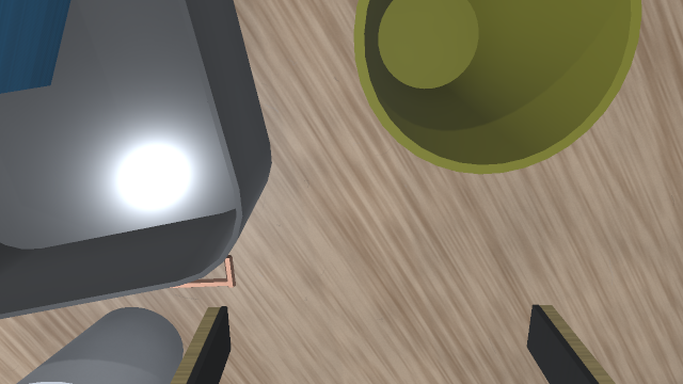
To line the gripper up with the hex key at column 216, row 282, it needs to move eight centimetres left.
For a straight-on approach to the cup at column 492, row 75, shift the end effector six centimetres right and six centimetres up.
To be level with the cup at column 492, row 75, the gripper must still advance eleven centimetres.
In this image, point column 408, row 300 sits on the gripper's right.
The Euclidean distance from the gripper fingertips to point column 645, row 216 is twenty-three centimetres.
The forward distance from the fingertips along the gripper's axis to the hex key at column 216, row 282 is fifteen centimetres.
